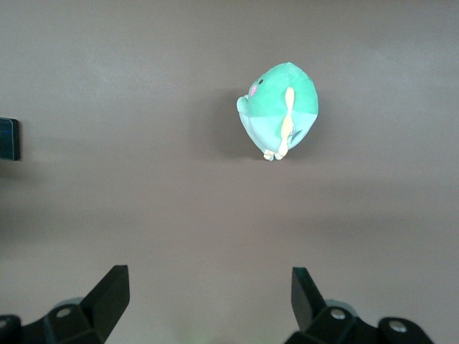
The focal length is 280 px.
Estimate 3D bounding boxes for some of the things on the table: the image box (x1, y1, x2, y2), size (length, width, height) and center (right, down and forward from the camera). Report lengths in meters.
1. turquoise plush toy: [237, 62, 318, 161]; [0.118, 0.116, 0.173]; [0.078, -0.096, 0.464] m

